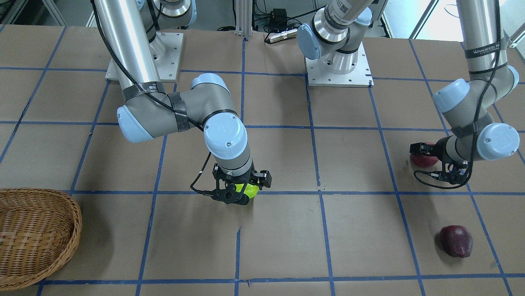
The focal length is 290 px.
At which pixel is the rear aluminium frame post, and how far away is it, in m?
(243, 28), 1.160 m
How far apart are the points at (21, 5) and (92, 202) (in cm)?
253.5
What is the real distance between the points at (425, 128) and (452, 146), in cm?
30.7
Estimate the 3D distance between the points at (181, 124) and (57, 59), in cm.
86.4
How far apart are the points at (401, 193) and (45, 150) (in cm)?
111.0
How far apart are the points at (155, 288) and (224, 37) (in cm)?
94.3
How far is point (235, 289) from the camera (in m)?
0.72
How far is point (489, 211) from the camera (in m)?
0.86
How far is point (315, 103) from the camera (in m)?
1.04
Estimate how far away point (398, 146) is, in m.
0.95
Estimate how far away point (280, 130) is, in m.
0.97
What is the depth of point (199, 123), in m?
0.58
